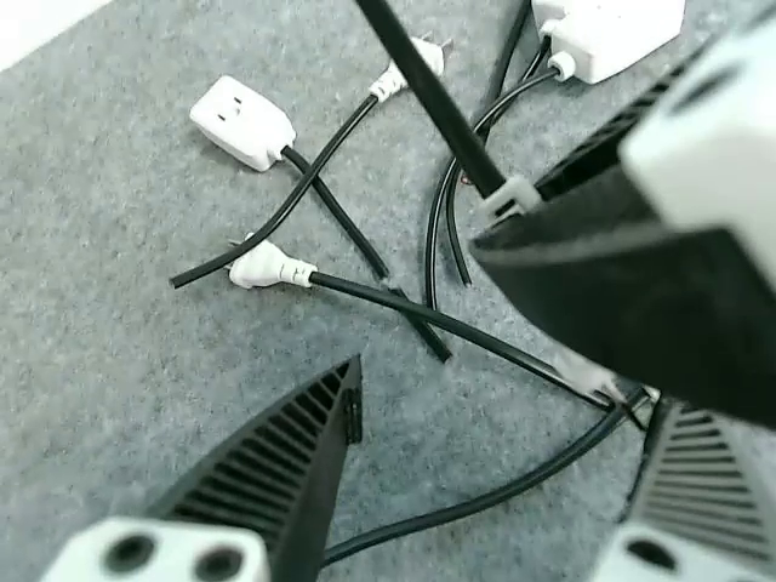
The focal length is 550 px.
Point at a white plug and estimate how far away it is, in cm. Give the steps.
Position in the image: (240, 120)
Opposite edges: (224, 148), (264, 97)
Apparent size = √((264 − 224)² + (148 − 97)²) = 65 px
Real size ≈ 3.2 cm
Distance from the camera = focal length × real size / apparent size = 550 × 3.2 / 65 = 27.1 cm
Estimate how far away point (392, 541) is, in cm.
19.0
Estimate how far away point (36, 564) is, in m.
0.224
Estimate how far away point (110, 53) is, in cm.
34.8
